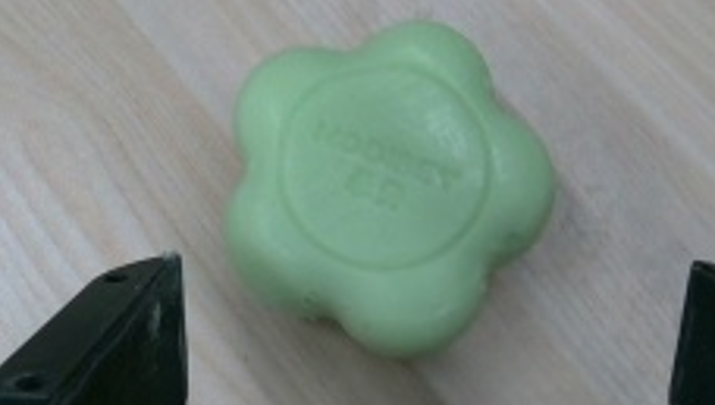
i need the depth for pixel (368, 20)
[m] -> 0.172 m
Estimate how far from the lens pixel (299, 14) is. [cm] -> 17.2 cm
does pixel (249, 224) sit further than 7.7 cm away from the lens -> yes
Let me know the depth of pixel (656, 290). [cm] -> 15.7 cm
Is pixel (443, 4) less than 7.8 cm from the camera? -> no
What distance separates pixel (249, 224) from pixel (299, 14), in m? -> 0.069 m
